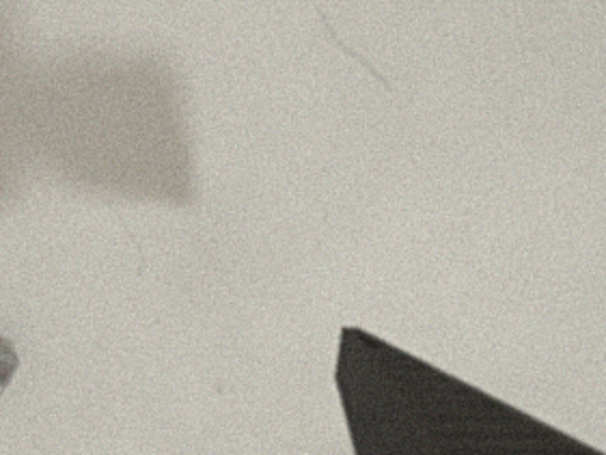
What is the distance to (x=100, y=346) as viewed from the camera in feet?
0.591

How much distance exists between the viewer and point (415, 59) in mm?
161

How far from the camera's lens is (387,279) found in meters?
0.183

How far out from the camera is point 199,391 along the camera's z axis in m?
0.190

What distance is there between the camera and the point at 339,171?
16.9 cm

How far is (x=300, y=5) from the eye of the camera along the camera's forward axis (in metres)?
0.152

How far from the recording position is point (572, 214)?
0.182m

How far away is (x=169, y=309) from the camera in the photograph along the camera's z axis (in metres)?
0.178
